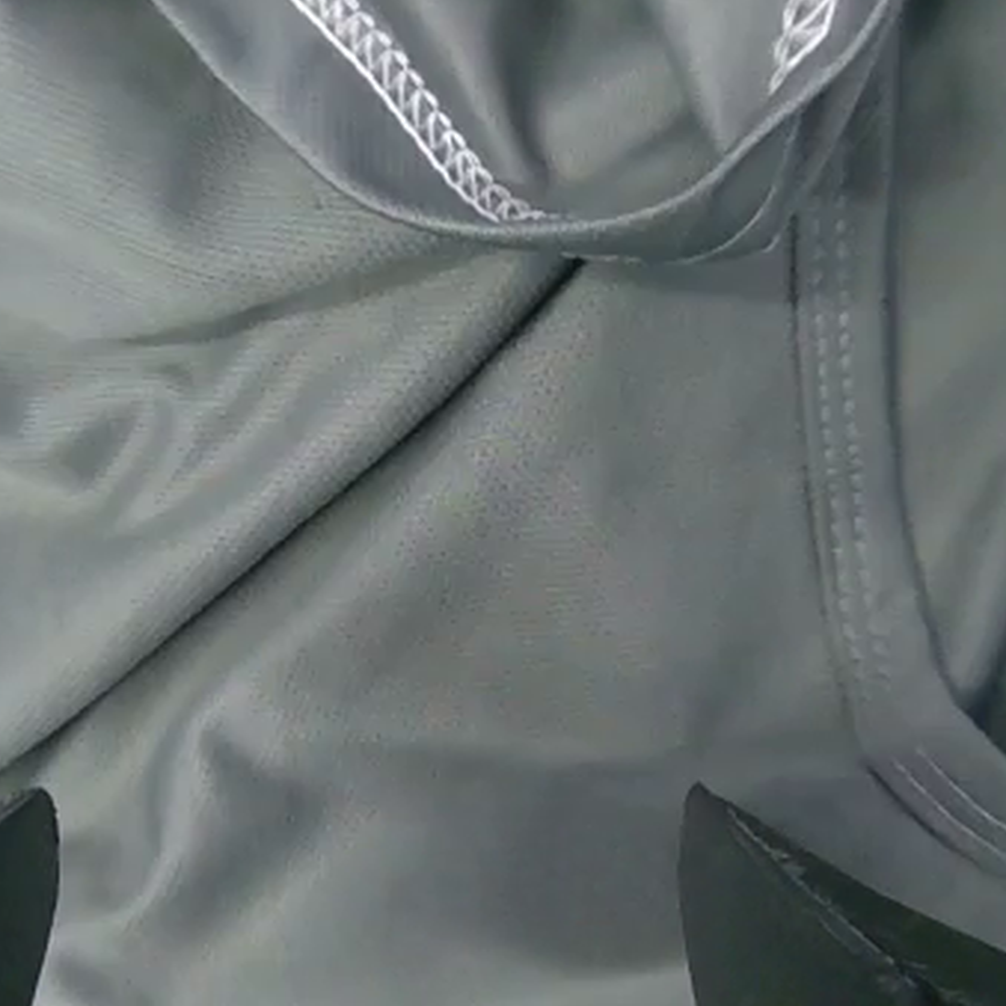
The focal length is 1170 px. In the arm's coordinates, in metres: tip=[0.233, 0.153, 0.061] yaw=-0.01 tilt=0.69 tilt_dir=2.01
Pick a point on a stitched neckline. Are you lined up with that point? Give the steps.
Stitched neckline: pixel (915, 657)
Where the gripper would land if lowered straight down: (478, 711)
Offset right in the image ≈ 0.066 m
Offset up in the image ≈ 0.015 m
Image right, in the arm's axes = (cos(yaw), sin(yaw)) = (cos(-0.01), sin(-0.01)) = (1.000, -0.010)
Image up, in the arm's axes = (-sin(yaw), cos(yaw)) = (0.010, 1.000)
Move = offset right × image right + offset up × image up = 0.066 × (1.000, -0.010) + 0.015 × (0.010, 1.000) = (0.066, 0.014) m
Goal = tip + move = (0.233, 0.153) + (0.066, 0.014) = (0.299, 0.167) m
Length of the move = √(0.066² + 0.014²) = 0.067 m
Lined up (within 0.02 m)? 0.067 ≥ 0.02, so no
